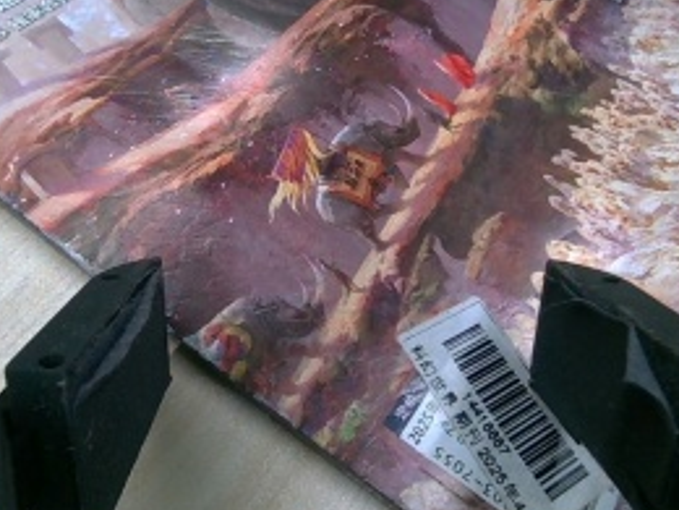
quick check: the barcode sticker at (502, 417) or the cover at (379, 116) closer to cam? The barcode sticker is closer.
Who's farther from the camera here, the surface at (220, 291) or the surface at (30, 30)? The surface at (30, 30) sits farther back.
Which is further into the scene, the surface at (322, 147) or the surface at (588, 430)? Looks like the surface at (322, 147).
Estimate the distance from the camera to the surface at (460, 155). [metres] Maybe 0.127 metres.
